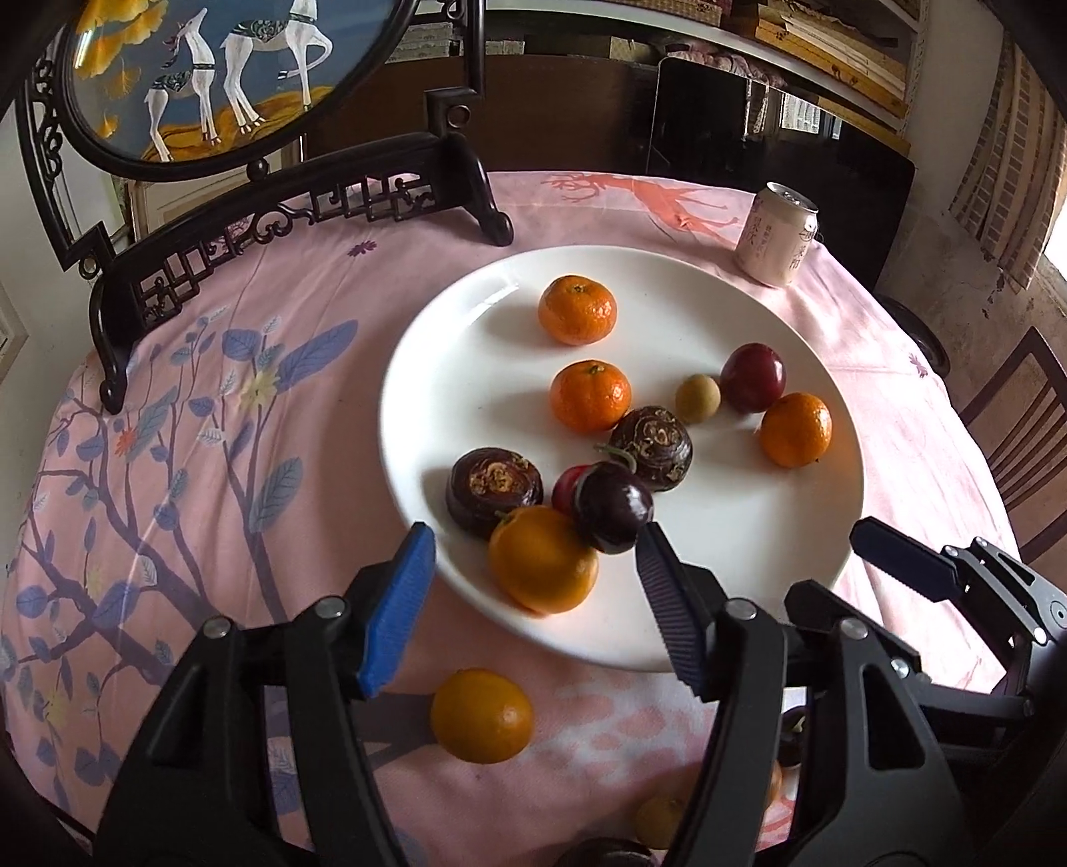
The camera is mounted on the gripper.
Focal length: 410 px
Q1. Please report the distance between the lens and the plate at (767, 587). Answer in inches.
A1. 5.9in

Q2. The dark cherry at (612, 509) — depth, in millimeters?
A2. 123mm

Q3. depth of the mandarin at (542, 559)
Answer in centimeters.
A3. 12.8cm

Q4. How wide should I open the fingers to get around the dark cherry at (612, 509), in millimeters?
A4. 26mm

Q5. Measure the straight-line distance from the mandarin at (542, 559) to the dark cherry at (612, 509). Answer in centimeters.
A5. 2.8cm

